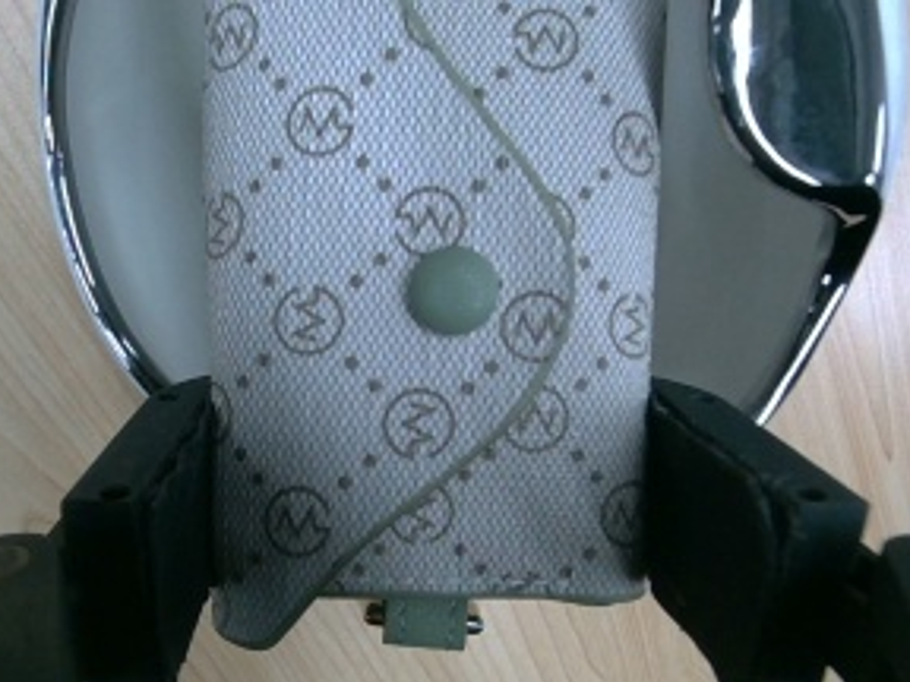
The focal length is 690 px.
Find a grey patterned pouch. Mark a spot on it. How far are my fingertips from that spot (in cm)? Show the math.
Where the fingertips would meet: at (422, 418), depth ≈ 11.2 cm
Grey patterned pouch: at (428, 317), depth ≈ 8.2 cm
Forward = object depth - fingertip depth = 8.2 - 11.2 = -3.0 cm
Right of the fingertips ≈ -0.2 cm
Down from the fingertips ≈ -1.4 cm
Distance = √(forward² + right² + down²) = √((-3.0)² + (-0.2)² + (-1.4)²) = 3.3 cm
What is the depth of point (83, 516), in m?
0.066
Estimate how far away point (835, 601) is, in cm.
6.7
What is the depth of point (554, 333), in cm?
8.3
